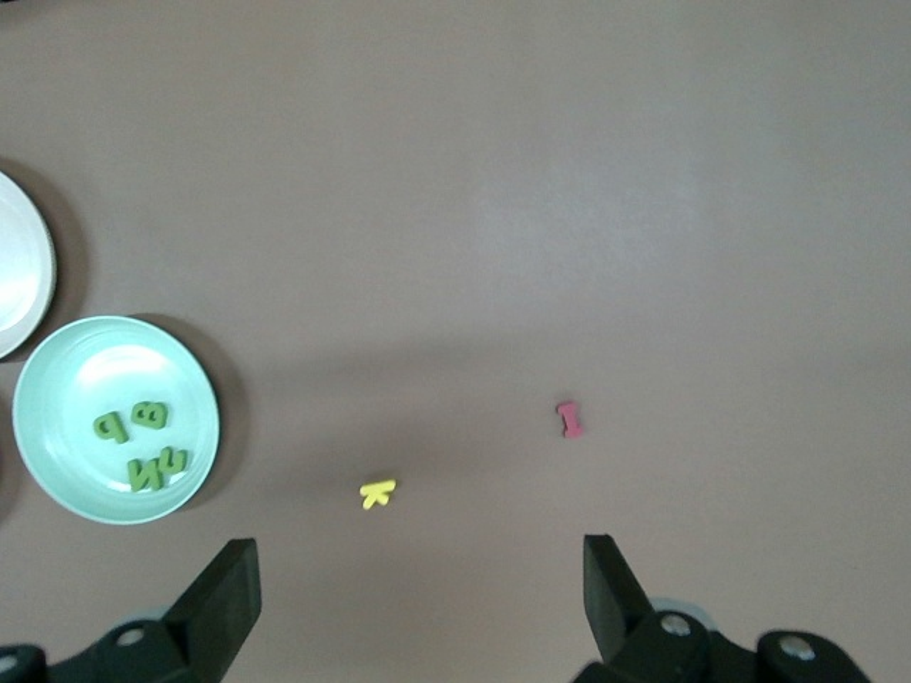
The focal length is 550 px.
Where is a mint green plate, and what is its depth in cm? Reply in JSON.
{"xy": [106, 363], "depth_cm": 52.2}
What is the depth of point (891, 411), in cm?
49.4
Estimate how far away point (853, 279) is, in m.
0.484
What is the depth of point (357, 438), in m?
0.523
